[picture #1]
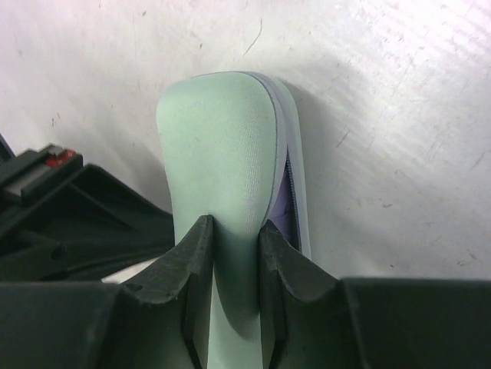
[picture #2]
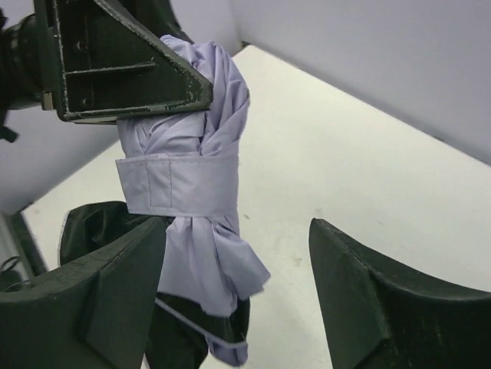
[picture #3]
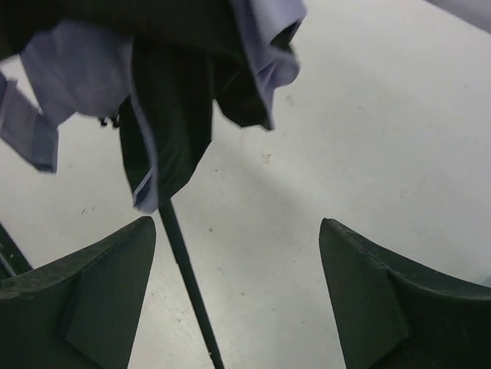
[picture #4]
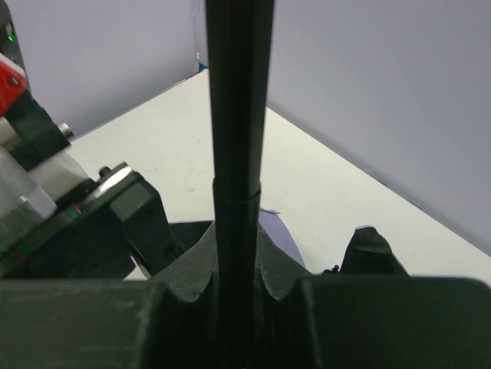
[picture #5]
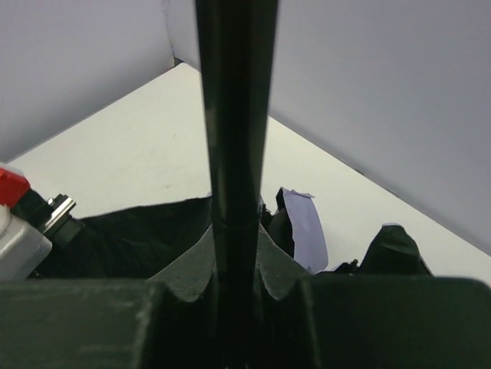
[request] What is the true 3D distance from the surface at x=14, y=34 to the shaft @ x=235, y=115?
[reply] Around 73.5 cm, point to point.
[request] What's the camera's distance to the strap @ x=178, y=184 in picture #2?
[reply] 16.7 cm.
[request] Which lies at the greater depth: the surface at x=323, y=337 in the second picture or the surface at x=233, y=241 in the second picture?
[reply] The surface at x=323, y=337 in the second picture is deeper.
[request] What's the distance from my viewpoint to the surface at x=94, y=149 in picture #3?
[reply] It's roughly 52.8 cm from the lens.
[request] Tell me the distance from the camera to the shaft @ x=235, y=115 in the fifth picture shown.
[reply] I'd estimate 5.7 cm.
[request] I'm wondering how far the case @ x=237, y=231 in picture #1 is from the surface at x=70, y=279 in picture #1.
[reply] ~10.1 cm
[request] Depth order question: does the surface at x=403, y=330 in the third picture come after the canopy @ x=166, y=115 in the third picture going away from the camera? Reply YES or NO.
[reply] NO
